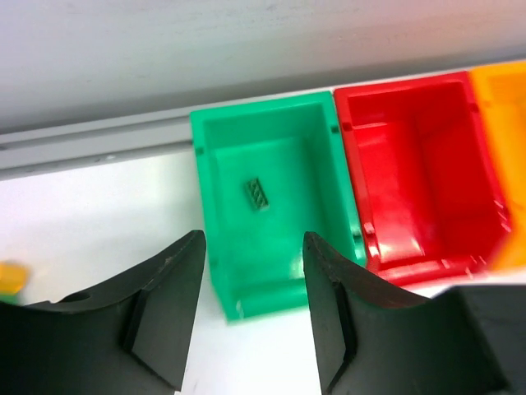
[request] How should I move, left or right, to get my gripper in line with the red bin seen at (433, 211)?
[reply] right
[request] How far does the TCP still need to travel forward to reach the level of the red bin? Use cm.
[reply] 11.7 cm
